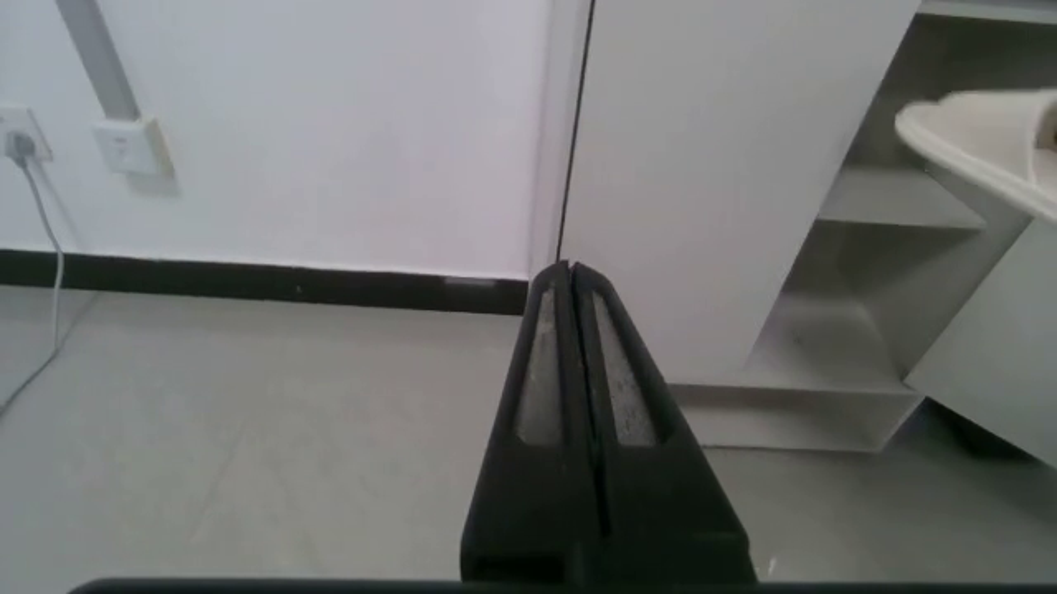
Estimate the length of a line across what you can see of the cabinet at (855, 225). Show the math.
Real size ≈ 37.7 cm
Edge pixels: (567, 225), (1026, 225)
Size in pixels = 1026 - 567 = 459 px
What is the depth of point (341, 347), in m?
0.658
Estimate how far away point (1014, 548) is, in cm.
55.9
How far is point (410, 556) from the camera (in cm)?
49.2
